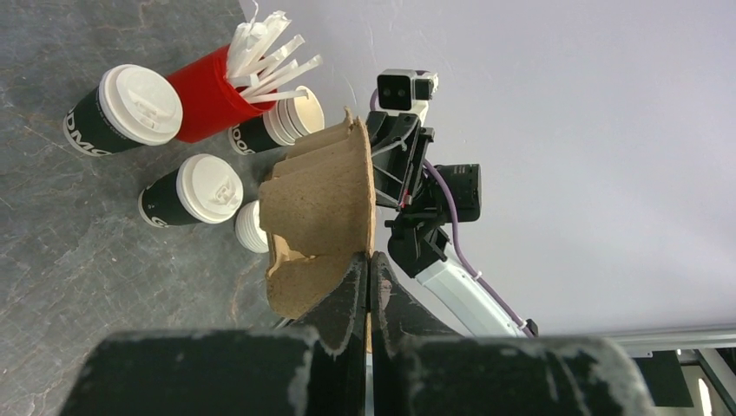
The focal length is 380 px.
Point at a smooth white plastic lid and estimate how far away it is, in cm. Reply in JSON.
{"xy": [207, 181], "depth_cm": 46.7}
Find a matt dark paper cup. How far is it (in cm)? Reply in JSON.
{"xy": [126, 116], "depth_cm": 39.1}
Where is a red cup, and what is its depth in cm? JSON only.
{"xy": [215, 107], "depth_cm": 52.2}
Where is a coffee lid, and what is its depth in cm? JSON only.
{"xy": [305, 108], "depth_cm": 62.2}
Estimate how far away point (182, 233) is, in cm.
55.2
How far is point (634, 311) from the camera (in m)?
0.776
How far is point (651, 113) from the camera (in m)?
0.664
